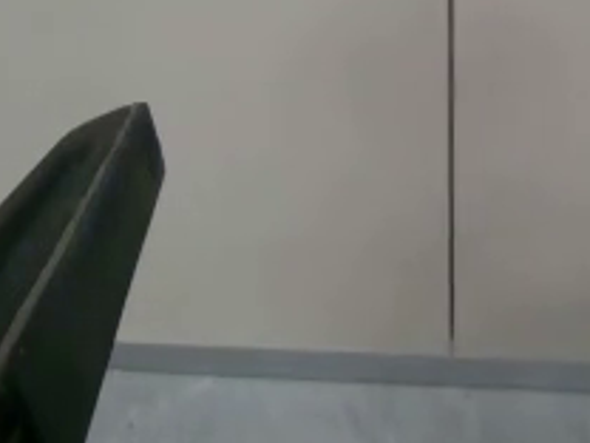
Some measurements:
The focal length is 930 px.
**What's the distance to the surface at (129,401) from the camera position? Answer in cm.**
85.0 cm

**Which one is closer up, the surface at (529,345) or the surface at (500,188)?**
the surface at (500,188)

**From where the camera stands, is the surface at (338,49) or the surface at (194,416) closer?**
the surface at (338,49)

**Can you tell how far the surface at (313,35) is from the camera? Answer in cm.**
53.9 cm

**Along the viewing direction, how far away is the surface at (475,302)? Answer in cm.**
67.8 cm

**How far is the surface at (338,49) to the surface at (129,401)? Answer in cm.**
43.8 cm

**The surface at (475,302) to the surface at (194,416), how far? Answer in cm.**
29.2 cm

